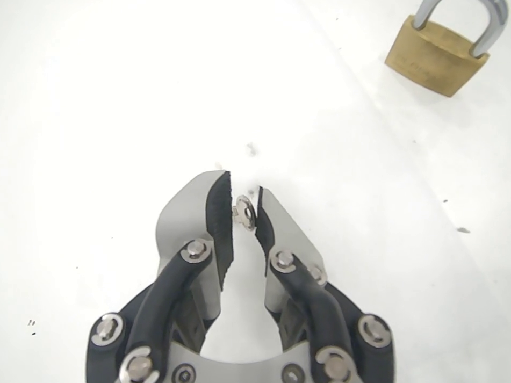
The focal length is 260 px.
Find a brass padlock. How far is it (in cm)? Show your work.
Position in the image: (427, 52)
Edge pixels: (416, 13), (486, 50)
Apparent span = sqrt((486 - 416)^2 + (50 - 13)^2) = 79 px
Actual span: about 3.6 cm
Distance = focal length * actual span / apparent span = 260 * 3.6 / 79 = 11.8 cm
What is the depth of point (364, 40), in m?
0.164
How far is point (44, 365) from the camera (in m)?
0.168
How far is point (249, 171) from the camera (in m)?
0.163
